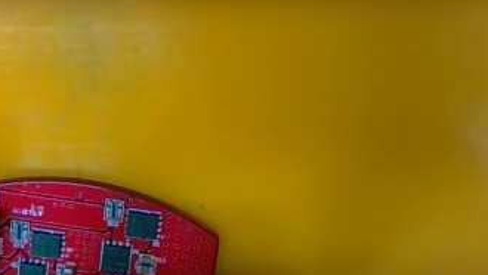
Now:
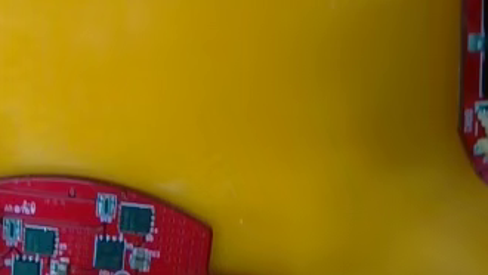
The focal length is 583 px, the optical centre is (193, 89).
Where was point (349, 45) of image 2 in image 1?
out of view
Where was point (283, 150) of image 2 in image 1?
out of view
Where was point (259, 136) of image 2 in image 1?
out of view
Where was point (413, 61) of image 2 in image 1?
out of view
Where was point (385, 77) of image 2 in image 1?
out of view
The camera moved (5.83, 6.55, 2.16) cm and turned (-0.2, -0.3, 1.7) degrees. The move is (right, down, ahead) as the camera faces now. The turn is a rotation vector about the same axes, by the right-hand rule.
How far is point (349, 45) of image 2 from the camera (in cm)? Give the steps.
In image 1: out of view, so can't triangulate
Estimated depth ≈ 10.1 cm
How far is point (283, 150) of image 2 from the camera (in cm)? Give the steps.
In image 1: out of view, so can't triangulate
Estimated depth ≈ 10.8 cm
